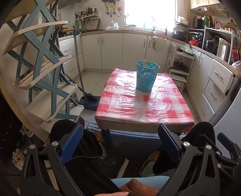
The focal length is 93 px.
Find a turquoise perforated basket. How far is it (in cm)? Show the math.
Location: (147, 76)
Edge pixels: (136, 71), (155, 79)
Size in the image = √((155 - 136)² + (79 - 71)²) = 21 px
Physical size ≈ 11.5 cm
Distance = focal length · physical size / size in the image = 93 · 11.5 / 21 = 50.9 cm
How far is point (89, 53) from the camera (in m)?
1.477
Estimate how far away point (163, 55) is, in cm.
126.3
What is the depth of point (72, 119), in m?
0.459
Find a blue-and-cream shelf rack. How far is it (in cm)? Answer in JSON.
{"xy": [45, 72], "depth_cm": 22.8}
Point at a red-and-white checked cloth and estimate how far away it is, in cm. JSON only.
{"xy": [144, 104], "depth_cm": 46.7}
